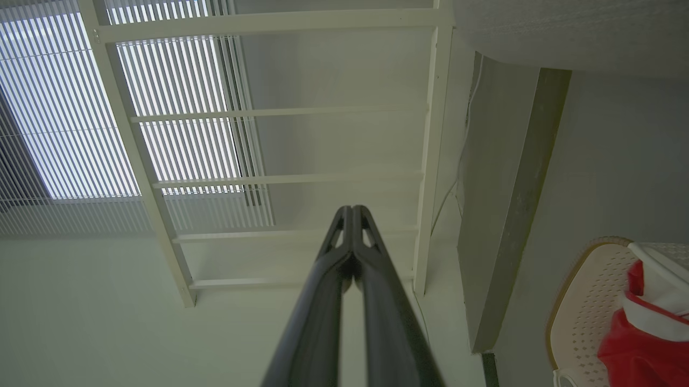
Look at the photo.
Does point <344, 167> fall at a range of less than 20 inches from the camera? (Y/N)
N
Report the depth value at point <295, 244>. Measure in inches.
The depth is 41 inches.
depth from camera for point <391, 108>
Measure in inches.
27 inches.
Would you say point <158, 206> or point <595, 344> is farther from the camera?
My answer is point <158, 206>.
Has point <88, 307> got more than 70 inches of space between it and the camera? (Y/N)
N
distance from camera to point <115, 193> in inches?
Roughly 43 inches.
